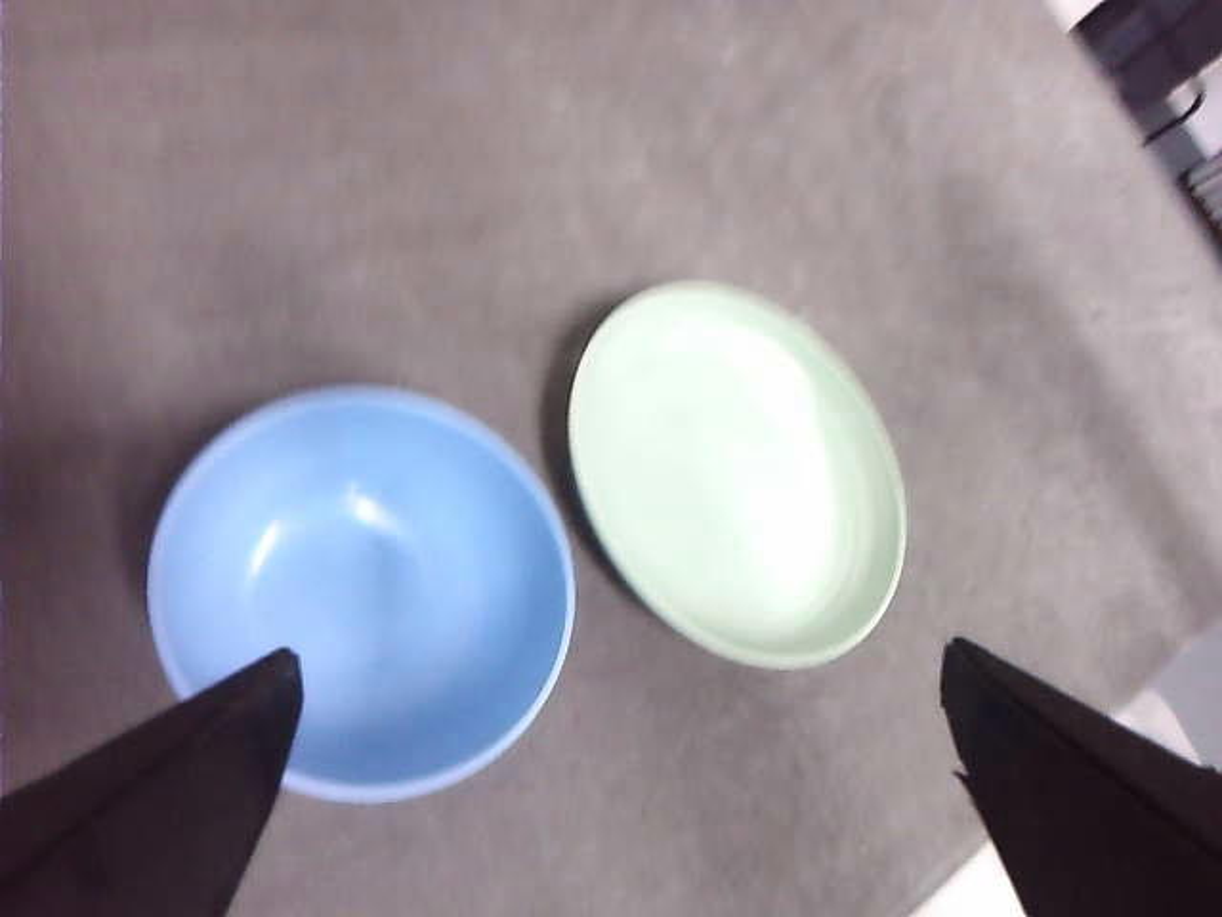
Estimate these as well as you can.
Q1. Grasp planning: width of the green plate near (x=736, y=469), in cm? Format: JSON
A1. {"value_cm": 19.7}

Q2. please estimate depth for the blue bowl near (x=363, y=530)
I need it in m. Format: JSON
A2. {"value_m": 0.337}

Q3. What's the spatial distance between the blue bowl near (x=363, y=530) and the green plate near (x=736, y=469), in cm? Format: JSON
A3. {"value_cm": 19.2}

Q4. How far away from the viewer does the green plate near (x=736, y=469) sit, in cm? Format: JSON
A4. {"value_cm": 44.3}

